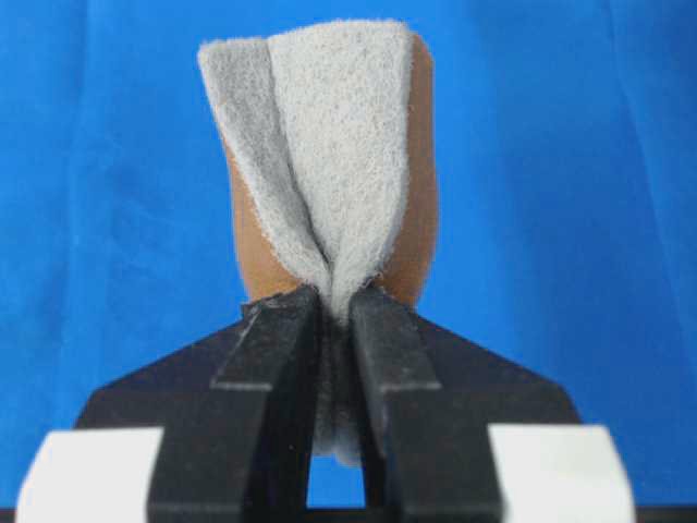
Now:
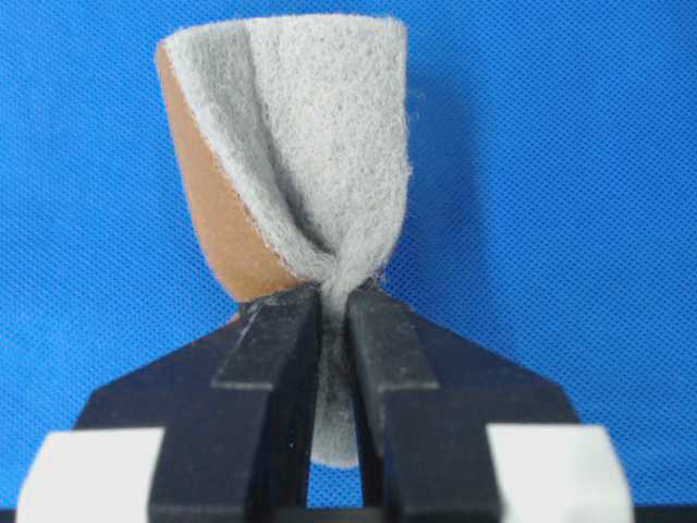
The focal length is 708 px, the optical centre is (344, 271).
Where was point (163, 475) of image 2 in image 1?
on the gripper
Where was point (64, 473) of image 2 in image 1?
on the gripper
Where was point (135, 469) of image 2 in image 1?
on the gripper
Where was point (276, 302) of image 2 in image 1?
on the gripper
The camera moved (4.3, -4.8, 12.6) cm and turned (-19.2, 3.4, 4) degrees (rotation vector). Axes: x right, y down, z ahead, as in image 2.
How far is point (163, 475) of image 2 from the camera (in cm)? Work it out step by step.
Same point in image 1: it moves with the camera, so can't triangulate
Depth ≈ 6.9 cm
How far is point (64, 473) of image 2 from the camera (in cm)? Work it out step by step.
Same point in image 1: it moves with the camera, so can't triangulate
Depth ≈ 6.9 cm
